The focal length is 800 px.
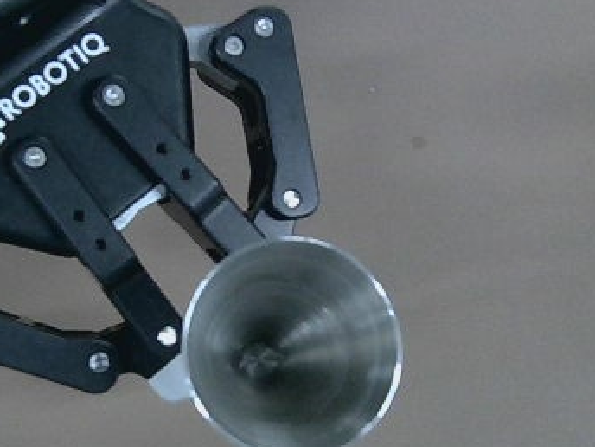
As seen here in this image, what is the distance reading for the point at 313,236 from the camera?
395 mm

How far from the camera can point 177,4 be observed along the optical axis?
436mm

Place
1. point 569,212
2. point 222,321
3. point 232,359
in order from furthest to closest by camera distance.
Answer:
1. point 569,212
2. point 232,359
3. point 222,321

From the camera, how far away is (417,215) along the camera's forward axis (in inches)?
15.88

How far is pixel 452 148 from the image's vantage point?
418 millimetres

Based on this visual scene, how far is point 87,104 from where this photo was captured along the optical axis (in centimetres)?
20.5

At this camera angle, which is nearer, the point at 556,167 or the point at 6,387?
the point at 6,387

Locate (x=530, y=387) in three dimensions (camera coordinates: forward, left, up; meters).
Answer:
(0.377, -0.108, -0.076)

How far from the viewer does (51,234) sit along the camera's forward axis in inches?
7.92

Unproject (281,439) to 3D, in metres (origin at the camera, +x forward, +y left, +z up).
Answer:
(0.172, 0.004, -0.047)

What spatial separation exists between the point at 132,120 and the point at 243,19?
4.2 cm

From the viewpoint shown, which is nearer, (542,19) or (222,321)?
(222,321)

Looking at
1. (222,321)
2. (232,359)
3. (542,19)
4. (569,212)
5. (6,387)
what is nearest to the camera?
(222,321)

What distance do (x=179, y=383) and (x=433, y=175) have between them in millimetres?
234

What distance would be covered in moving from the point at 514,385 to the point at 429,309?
0.170 ft

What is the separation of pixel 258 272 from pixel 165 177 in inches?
1.60

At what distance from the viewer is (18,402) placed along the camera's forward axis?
355mm

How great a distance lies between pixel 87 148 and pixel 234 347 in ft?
0.21

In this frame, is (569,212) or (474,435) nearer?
(474,435)

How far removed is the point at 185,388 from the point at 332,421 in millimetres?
51

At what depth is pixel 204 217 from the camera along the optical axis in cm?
20.8

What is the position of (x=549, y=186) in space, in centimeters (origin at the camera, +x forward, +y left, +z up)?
(41.5, -12.7, 1.9)

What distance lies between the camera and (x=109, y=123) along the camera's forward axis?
0.20m
